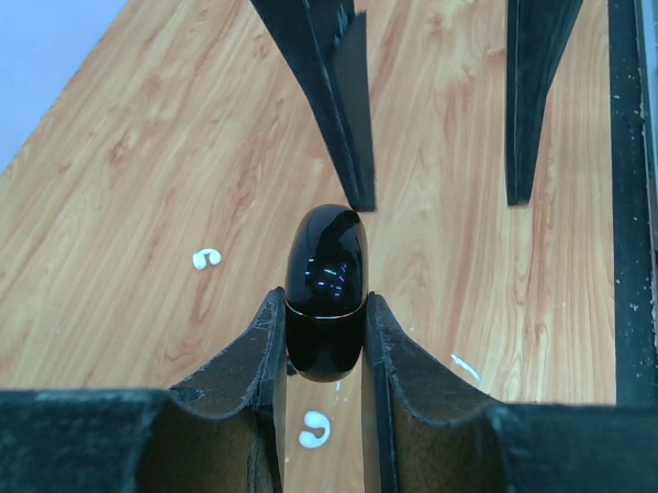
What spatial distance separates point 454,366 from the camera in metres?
0.389

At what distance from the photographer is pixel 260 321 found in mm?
116

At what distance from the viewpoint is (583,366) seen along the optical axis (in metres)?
0.372

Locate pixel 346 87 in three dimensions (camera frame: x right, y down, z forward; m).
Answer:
(0.005, -0.044, 0.130)

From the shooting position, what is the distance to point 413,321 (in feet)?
1.359

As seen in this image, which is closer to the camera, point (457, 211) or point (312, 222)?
point (312, 222)

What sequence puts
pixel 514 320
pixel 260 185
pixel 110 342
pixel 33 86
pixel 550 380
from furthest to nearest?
pixel 33 86 > pixel 260 185 > pixel 110 342 > pixel 514 320 > pixel 550 380

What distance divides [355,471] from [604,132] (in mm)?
409

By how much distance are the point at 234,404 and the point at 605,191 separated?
1.558ft

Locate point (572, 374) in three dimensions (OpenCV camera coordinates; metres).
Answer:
(0.192, 0.101, 0.369)

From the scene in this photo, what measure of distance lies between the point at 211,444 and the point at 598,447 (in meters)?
0.034

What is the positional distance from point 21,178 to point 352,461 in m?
0.529

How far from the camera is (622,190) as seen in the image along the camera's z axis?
44.7 cm

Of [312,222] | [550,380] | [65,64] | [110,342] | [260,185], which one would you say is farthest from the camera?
[65,64]

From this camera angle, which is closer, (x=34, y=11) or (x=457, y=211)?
(x=457, y=211)

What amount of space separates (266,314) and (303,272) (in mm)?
14

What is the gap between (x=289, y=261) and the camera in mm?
132

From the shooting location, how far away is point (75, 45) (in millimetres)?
689

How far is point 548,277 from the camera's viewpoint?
16.30 inches

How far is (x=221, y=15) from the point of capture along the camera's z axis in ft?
2.305

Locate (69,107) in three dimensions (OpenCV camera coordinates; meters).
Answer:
(-0.357, -0.192, 0.653)

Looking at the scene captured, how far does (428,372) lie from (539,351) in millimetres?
339

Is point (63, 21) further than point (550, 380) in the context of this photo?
Yes
